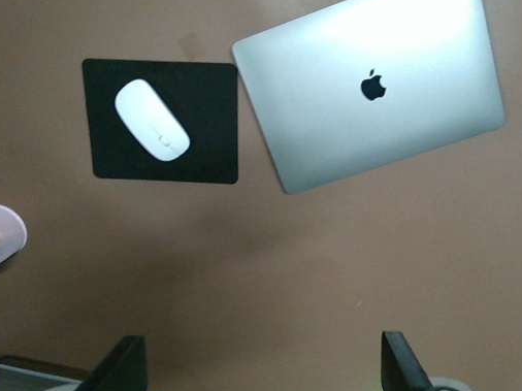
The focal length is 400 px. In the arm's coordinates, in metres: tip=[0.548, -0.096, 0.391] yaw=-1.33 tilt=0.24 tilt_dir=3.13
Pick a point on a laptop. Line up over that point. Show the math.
Laptop: at (370, 74)
Where the gripper would land: (299, 145)
Error right in the image: about 0.091 m
Error up in the image: about 0.089 m
Image right, in the arm's axes = (cos(yaw), sin(yaw)) = (cos(-1.33), sin(-1.33)) = (0.238, -0.971)
Image up, in the arm's axes = (-sin(yaw), cos(yaw)) = (0.971, 0.238)
Move = error right * image right + error up * image up = 0.091 * (0.238, -0.971) + 0.089 * (0.971, 0.238) = (0.108, -0.067) m
New position = tip + move = (0.548, -0.096) + (0.108, -0.067) = (0.656, -0.163) m
Length of the move = sqrt(0.108^2 + (-0.067)^2) = 0.127 m
Already lined up (within 0.02 m)? 0.127 >= 0.02, so no
